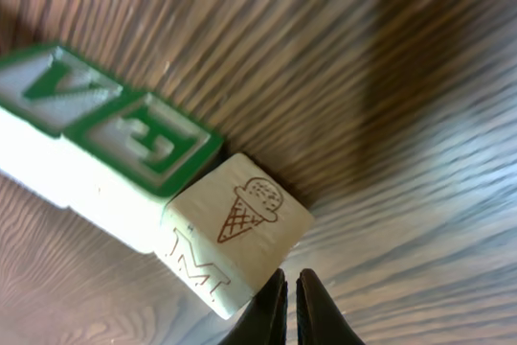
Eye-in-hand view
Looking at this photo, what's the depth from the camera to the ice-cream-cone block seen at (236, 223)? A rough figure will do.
About 0.08 metres.
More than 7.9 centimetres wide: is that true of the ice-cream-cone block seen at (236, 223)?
No.
